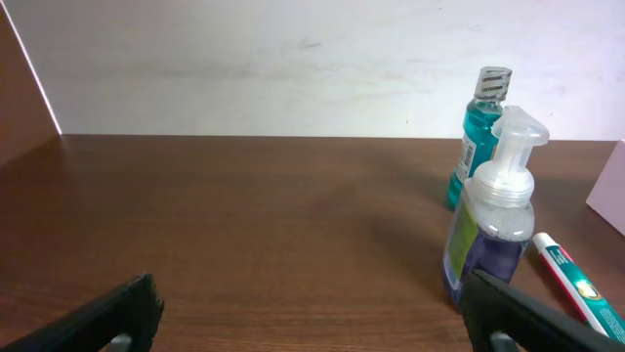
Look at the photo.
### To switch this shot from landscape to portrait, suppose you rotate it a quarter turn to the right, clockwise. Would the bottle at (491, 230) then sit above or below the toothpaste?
Above

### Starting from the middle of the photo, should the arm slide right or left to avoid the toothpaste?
Left

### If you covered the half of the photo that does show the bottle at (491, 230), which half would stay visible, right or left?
Left

